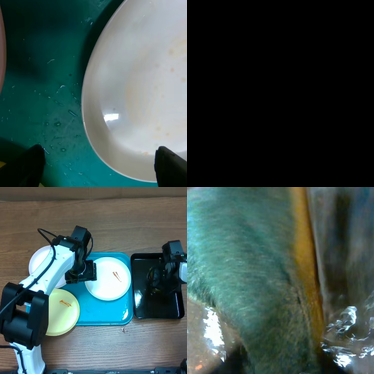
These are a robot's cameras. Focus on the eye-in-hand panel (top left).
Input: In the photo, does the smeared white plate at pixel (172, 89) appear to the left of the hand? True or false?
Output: False.
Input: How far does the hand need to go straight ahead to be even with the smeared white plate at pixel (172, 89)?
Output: The smeared white plate at pixel (172, 89) is 0.06 meters ahead.
